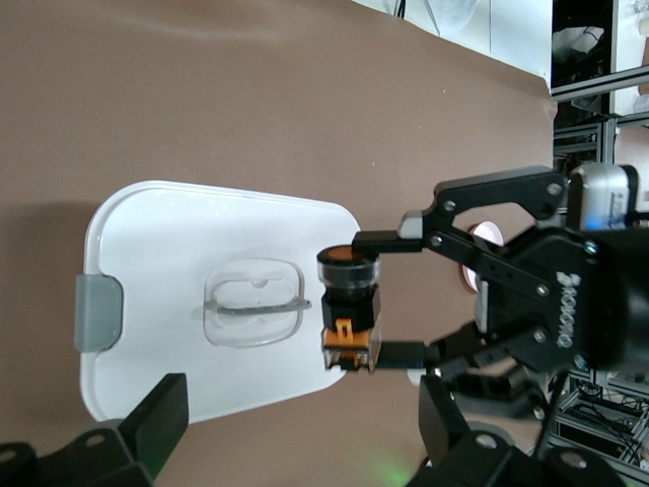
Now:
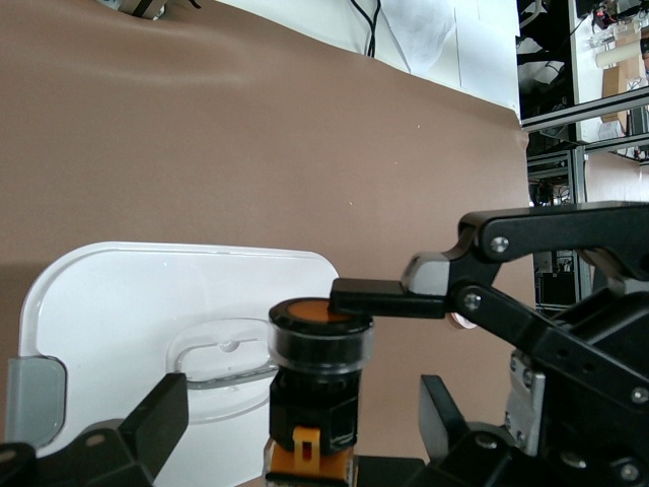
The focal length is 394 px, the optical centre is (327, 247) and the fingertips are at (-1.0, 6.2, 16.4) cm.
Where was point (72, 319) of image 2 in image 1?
[127, 245]
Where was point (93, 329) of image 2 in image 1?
[145, 256]
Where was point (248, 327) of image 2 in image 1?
[276, 267]
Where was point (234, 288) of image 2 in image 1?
[264, 231]
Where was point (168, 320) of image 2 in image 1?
[207, 254]
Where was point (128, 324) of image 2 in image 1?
[173, 254]
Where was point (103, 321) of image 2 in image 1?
[153, 249]
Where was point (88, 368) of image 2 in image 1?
[141, 289]
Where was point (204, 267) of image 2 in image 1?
[237, 210]
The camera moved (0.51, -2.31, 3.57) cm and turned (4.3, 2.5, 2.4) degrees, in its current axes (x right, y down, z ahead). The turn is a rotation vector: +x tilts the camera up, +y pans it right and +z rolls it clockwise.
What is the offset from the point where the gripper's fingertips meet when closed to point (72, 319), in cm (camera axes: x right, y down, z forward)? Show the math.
In image 1: (127, 245)
Lens distortion: small
With the camera's turn undone = (127, 245) rotated by (-4.3, -2.5, -2.4) degrees = (105, 284)
Disparity in y = 284 - 319 = -35 px
Pixels from centre = 284 - 247 = 37 px
Depth = (focal length × move down - pixels from centre × move ahead) / disparity = (394 × (-2.31) - 37 × 3.57) / (-35) = (-910.14 - 132.09) / (-35) = -1042.23 / (-35) = 29.8 cm
Right of the camera ≈ -19.6 cm
Down from the camera ≈ 5.4 cm
Offset = (right, down, depth) - fingertips = (-19.6, 5.4, 29.8) - (-1.0, 6.2, 16.4) = (-18.6, -0.8, 13.4) cm
Between the fingers? no
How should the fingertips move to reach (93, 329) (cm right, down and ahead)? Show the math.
In image 1: (145, 256)
Lens distortion: small
With the camera's turn undone = (145, 256) rotated by (-4.3, -2.5, -2.4) degrees = (124, 294)
Disparity in y = 294 - 329 = -35 px
Pixels from centre = 294 - 247 = 47 px
Depth = (focal length × move down - pixels from centre × move ahead) / disparity = (394 × (-2.31) - 47 × 3.57) / (-35) = (-910.14 - 167.79) / (-35) = -1077.93 / (-35) = 30.8 cm
Right of the camera ≈ -18.4 cm
Down from the camera ≈ 6.4 cm
Offset = (right, down, depth) - fingertips = (-18.4, 6.4, 30.8) - (-1.0, 6.2, 16.4) = (-17.4, 0.2, 14.4) cm
Between the fingers? no
